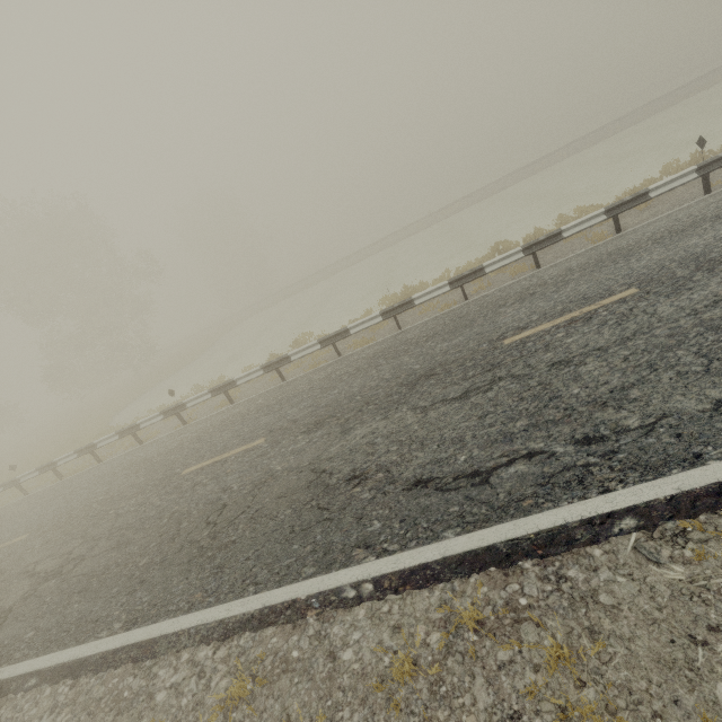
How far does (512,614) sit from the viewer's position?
9.67ft

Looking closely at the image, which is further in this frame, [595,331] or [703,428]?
[595,331]

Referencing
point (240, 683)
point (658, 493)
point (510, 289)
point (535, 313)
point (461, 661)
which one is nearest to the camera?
point (461, 661)

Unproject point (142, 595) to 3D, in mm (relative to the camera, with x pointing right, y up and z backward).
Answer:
(-3092, -3316, -5113)

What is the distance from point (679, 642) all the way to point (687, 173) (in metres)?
10.1

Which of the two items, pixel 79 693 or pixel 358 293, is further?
pixel 358 293

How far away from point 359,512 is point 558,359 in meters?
3.58

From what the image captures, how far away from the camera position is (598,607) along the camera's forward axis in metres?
2.73

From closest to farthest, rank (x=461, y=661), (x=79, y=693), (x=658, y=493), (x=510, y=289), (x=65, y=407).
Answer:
(x=461, y=661) < (x=658, y=493) < (x=79, y=693) < (x=510, y=289) < (x=65, y=407)

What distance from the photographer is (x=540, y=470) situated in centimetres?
382

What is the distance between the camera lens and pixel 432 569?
350cm

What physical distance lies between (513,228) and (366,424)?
17232mm

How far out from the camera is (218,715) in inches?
131

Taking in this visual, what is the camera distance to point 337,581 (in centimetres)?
383

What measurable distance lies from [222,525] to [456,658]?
403cm

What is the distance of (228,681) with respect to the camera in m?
3.58

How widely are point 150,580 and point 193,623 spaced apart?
1527mm

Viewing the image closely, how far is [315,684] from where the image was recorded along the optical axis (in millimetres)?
3193

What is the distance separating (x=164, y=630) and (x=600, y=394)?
6.00 meters

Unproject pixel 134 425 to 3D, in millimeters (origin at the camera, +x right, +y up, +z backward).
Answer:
(-7656, -2196, -12219)

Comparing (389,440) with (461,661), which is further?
(389,440)

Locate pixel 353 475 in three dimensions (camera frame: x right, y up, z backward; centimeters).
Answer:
(-11, -165, -519)
